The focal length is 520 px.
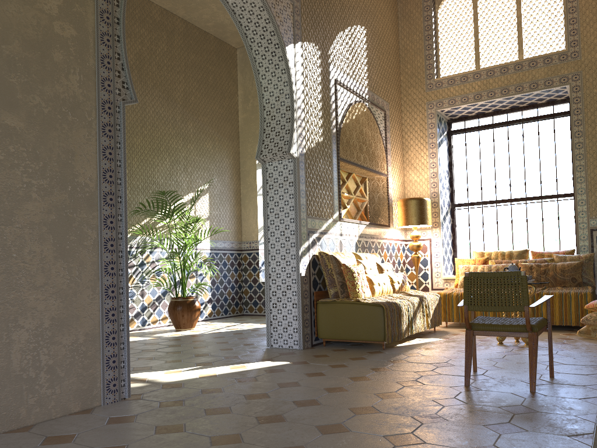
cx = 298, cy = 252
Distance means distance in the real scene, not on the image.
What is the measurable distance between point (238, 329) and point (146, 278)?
8.57 ft

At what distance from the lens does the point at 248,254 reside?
15162 millimetres

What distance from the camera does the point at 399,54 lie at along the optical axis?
41.8ft

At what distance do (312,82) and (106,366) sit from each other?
6.00 m

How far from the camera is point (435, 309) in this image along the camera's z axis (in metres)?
9.94

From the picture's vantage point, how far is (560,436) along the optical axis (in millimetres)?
3788

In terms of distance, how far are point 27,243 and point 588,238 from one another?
33.6 feet

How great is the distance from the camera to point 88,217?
200 inches

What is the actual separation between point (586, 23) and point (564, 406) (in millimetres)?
9266

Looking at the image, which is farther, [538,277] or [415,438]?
[538,277]

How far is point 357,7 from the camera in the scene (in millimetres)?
10730

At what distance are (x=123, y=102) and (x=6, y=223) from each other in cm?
182

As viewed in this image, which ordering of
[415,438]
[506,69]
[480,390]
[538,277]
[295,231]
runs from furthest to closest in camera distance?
[506,69], [538,277], [295,231], [480,390], [415,438]

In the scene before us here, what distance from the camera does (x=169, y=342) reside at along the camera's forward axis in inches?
381

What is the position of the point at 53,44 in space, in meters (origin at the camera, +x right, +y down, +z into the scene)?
(-2.29, -1.95, 4.83)

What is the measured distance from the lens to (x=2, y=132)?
440 cm

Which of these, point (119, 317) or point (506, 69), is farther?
point (506, 69)

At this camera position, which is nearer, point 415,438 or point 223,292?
point 415,438

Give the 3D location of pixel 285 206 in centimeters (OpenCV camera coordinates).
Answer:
(-21, -76, 848)

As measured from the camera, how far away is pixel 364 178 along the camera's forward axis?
1129cm

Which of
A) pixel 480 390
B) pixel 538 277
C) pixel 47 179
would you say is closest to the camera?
pixel 47 179

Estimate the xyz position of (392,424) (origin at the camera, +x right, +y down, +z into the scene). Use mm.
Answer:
(765, 1397, 4192)

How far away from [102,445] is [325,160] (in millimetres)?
6487
